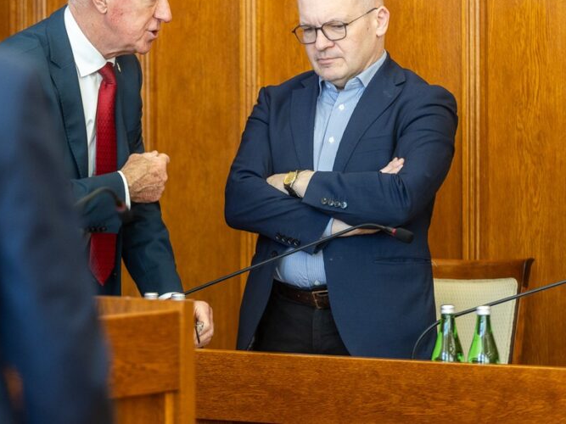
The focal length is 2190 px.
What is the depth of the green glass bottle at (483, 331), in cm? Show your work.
Opposite edges: (483, 305), (483, 364)
True size ≈ 14.2 cm
Apparent size = 364 − 305 = 59 px
Distance from the camera = focal length × true size / apparent size = 2190 × 14.2 / 59 = 527.1 cm
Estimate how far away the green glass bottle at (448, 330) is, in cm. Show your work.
Opposite edges: (447, 304), (447, 362)
True size ≈ 14.2 cm
Apparent size = 362 − 304 = 58 px
Distance from the camera = focal length × true size / apparent size = 2190 × 14.2 / 58 = 536.2 cm
